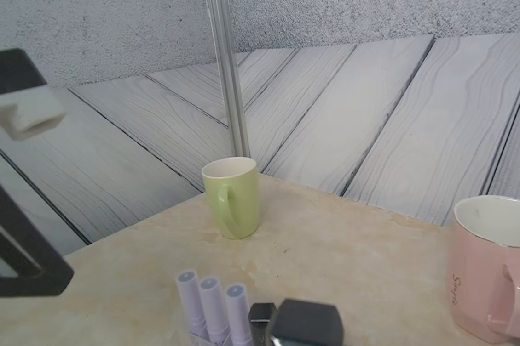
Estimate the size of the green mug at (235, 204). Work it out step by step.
Actual size: about 11.5 cm
Opposite edges: (227, 158), (241, 238)
Size in pixels = sqrt((241 - 227)^2 + (238 - 158)^2) = 81 px
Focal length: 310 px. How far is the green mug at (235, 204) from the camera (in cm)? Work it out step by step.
Distance = focal length * actual size / size in pixels = 310 * 11.5 / 81 = 44.0 cm
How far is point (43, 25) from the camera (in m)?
0.439
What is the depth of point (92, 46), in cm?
48.8
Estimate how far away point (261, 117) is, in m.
0.662
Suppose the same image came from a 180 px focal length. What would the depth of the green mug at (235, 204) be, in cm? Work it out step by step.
Distance = focal length * actual size / size in pixels = 180 * 11.5 / 81 = 25.6 cm
